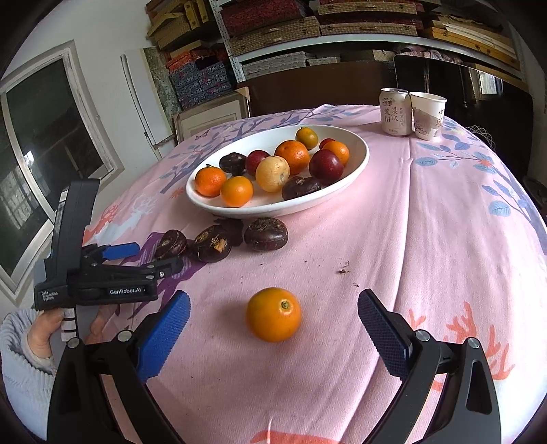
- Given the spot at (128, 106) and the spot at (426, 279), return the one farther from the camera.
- the spot at (128, 106)
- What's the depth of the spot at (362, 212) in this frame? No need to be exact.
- 203 millimetres
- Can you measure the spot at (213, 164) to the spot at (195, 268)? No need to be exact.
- 202 millimetres
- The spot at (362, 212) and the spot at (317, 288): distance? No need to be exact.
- 97 millimetres
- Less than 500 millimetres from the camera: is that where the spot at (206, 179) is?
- yes
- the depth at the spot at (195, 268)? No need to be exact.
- 208 millimetres
